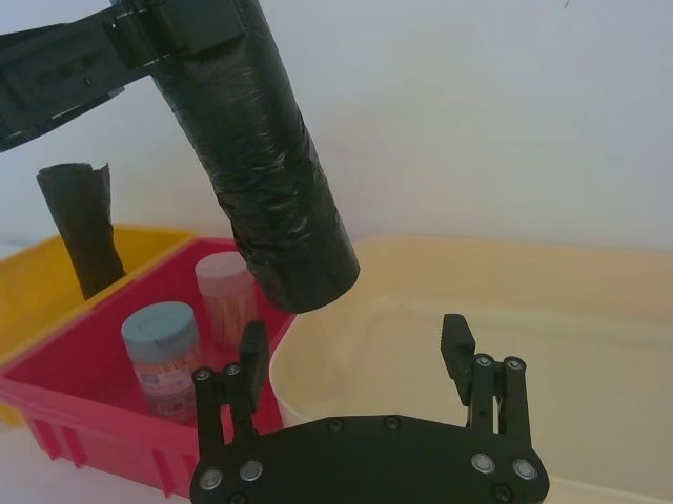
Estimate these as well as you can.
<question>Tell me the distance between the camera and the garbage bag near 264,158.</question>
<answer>Depth: 14.3 centimetres.</answer>
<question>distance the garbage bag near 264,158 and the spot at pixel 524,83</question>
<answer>About 28.5 centimetres apart.</answer>
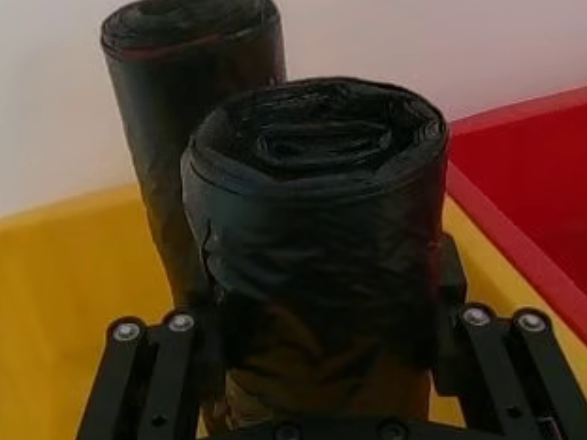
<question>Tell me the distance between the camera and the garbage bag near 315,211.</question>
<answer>Depth: 13.3 centimetres.</answer>
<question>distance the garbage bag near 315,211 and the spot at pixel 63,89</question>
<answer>About 22.5 centimetres apart.</answer>
